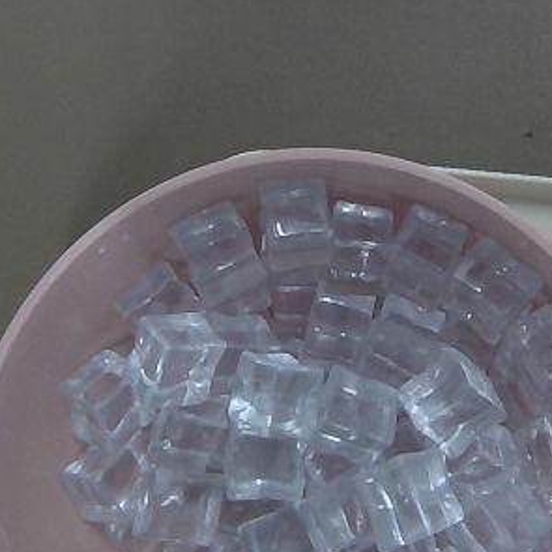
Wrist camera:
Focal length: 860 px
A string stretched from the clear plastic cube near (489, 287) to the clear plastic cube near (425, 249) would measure 2.3 centimetres.
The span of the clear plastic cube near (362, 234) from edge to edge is 1.8 centimetres.
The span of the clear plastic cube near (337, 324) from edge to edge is 2.0 centimetres.
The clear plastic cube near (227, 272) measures 2.3 centimetres across.
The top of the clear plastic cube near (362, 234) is 7.3 centimetres above the table.
